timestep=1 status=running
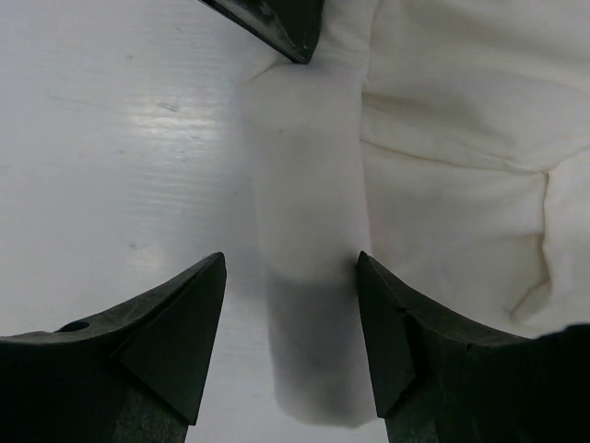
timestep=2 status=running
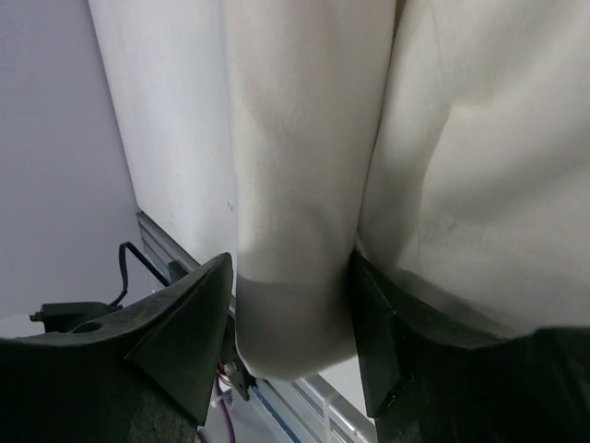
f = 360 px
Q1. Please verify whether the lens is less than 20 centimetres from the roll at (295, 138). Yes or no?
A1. Yes

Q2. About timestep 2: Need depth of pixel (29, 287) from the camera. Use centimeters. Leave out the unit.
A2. 52.9

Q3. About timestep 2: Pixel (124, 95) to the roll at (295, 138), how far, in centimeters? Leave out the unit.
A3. 46.2

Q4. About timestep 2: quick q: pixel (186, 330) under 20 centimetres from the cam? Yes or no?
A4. Yes

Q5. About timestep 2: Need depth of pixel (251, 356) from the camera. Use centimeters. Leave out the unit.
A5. 13.3

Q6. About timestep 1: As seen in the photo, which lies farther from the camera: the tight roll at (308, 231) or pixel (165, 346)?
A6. tight roll at (308, 231)

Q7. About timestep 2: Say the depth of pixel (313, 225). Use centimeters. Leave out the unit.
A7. 11.3

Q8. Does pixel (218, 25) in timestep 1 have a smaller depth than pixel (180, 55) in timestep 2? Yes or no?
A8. Yes

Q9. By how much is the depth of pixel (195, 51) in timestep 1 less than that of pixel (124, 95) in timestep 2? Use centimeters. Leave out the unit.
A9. 29.2

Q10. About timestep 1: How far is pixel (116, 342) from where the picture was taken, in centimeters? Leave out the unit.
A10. 6.6

